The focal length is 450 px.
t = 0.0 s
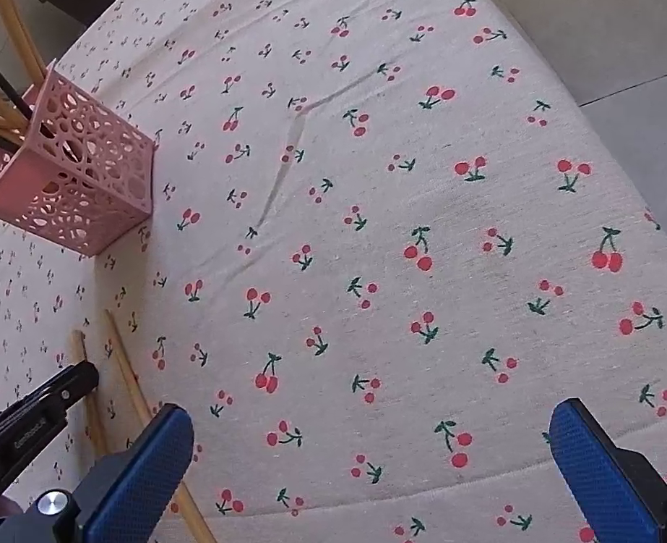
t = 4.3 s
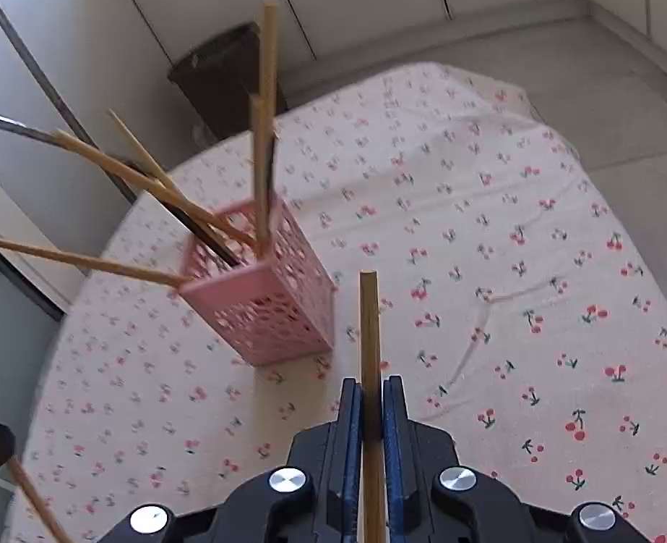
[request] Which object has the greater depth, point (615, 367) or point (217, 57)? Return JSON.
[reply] {"answer": "point (217, 57)"}
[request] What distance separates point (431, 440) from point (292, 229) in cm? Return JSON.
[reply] {"answer_cm": 23.3}
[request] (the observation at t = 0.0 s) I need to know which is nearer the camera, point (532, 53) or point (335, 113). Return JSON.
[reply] {"answer": "point (532, 53)"}
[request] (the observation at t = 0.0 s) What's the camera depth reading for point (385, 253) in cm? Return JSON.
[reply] {"answer_cm": 18.6}
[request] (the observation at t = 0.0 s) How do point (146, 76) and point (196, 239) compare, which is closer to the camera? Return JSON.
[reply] {"answer": "point (196, 239)"}
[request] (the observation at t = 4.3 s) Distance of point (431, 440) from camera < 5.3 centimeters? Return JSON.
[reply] {"answer": false}
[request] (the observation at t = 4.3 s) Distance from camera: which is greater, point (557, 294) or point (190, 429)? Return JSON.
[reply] {"answer": "point (190, 429)"}
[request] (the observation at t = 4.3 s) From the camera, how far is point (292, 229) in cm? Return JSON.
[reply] {"answer_cm": 30.6}
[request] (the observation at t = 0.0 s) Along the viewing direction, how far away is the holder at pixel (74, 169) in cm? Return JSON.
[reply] {"answer_cm": 21.3}
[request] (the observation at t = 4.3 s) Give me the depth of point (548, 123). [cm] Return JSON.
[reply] {"answer_cm": 78.2}
